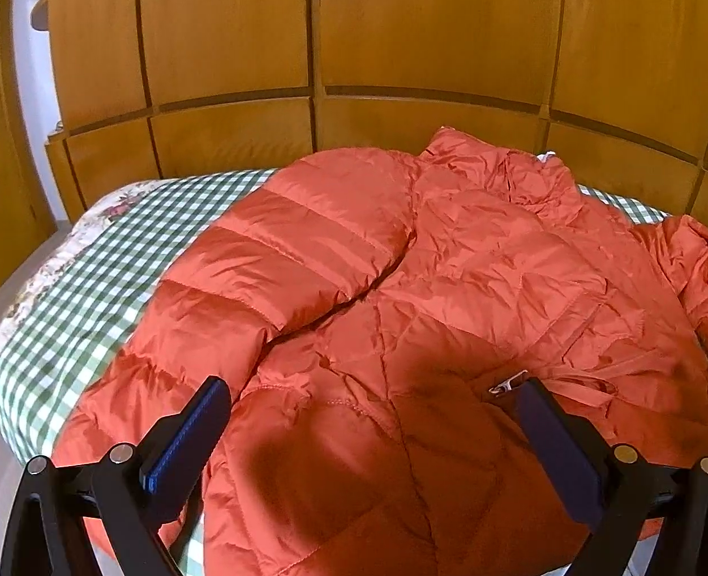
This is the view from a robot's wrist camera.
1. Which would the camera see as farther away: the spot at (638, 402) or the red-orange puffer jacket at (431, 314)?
The red-orange puffer jacket at (431, 314).
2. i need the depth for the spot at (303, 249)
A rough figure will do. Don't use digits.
Two hundred eighty-one millimetres.
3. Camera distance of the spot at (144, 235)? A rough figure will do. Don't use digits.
Four hundred thirty-three millimetres.
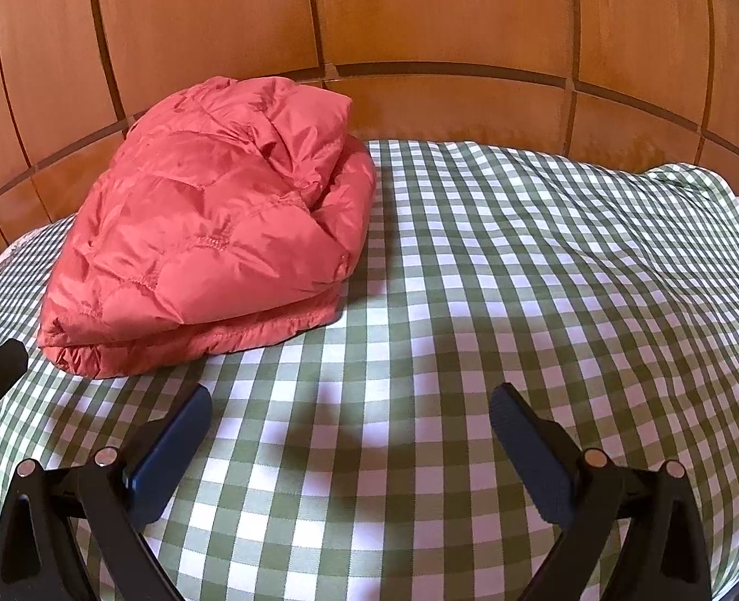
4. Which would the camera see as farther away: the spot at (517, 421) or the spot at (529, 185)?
The spot at (529, 185).
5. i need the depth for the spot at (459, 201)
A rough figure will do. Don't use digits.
Three hundred forty-six millimetres.
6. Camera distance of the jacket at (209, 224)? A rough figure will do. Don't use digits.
One hundred sixty-six millimetres.
